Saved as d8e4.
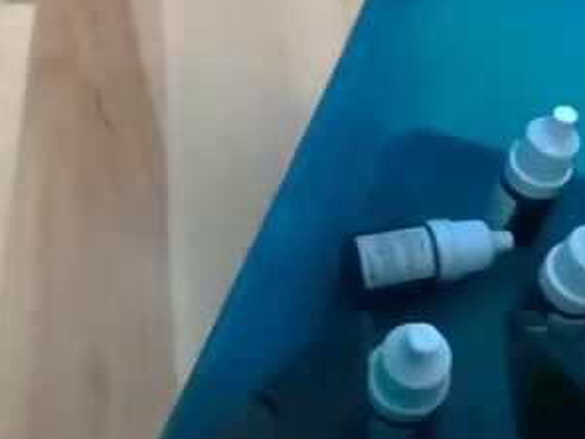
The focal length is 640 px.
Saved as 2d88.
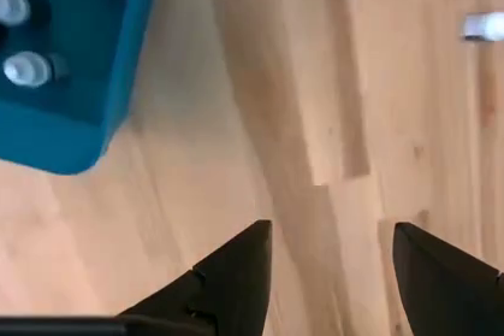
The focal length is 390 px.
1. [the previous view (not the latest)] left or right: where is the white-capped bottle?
right
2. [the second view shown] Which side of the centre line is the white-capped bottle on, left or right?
left
